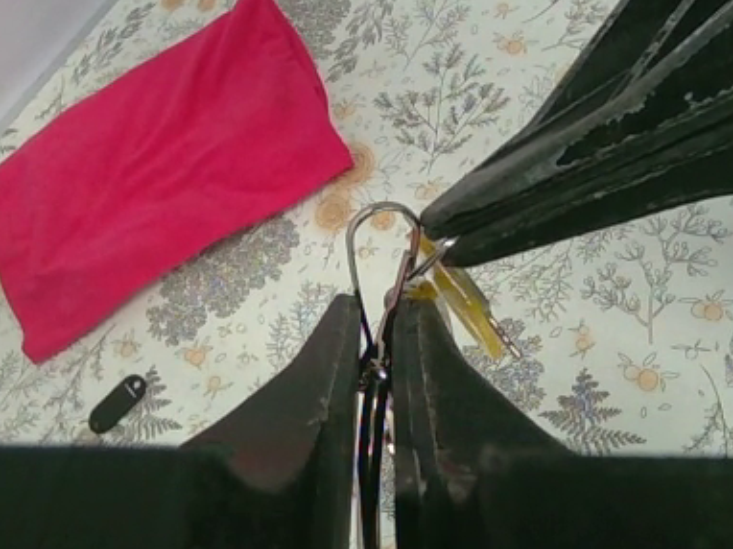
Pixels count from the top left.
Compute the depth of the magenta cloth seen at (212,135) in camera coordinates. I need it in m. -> The range from the camera to the magenta cloth seen at (212,135) is 0.594 metres.
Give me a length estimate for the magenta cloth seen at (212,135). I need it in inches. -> Measured end to end, the magenta cloth seen at (212,135) is approximately 11.6 inches.
